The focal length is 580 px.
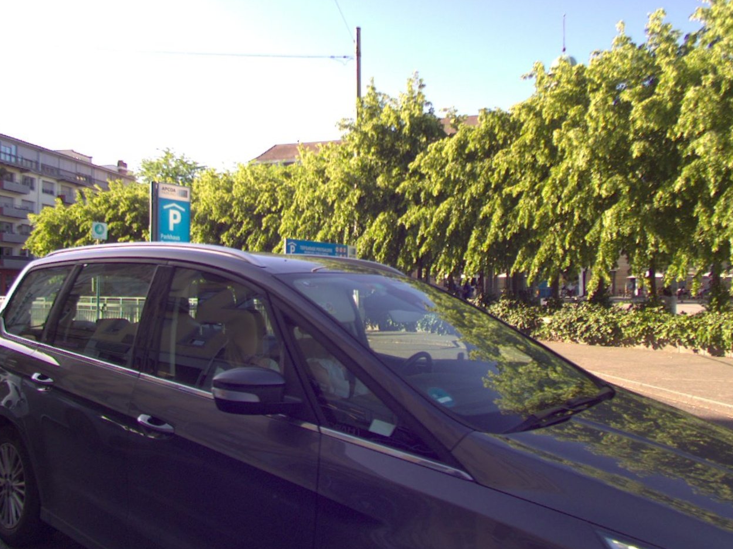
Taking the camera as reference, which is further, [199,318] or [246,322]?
[246,322]

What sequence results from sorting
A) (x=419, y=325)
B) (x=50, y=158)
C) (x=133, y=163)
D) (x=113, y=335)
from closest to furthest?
(x=419, y=325), (x=113, y=335), (x=133, y=163), (x=50, y=158)

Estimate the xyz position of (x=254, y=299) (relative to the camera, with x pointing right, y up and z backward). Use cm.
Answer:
(-47, -10, -239)

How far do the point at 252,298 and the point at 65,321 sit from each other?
1677 mm

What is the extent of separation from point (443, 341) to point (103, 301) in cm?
192

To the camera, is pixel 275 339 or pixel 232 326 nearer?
pixel 275 339

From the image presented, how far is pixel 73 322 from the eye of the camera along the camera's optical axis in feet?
11.1

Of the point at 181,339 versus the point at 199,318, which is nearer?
the point at 199,318

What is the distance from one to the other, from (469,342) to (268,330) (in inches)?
66.0

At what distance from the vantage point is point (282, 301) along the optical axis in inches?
109

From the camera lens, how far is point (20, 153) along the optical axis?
6413 centimetres

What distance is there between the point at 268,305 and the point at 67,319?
1.77 m

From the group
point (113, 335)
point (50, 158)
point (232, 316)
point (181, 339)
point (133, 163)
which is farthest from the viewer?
point (50, 158)

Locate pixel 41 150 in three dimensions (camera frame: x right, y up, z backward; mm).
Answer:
(-39044, 14521, -66549)

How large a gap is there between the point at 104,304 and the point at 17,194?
70572mm

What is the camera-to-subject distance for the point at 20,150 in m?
64.0

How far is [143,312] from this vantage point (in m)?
4.88

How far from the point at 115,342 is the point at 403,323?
6.15ft

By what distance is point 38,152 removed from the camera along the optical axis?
218 ft

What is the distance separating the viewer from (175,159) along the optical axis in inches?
2222

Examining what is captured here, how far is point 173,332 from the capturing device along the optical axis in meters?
4.09

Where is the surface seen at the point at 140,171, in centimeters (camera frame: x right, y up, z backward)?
(-2056, 915, -5132)

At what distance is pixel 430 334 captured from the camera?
3.47m
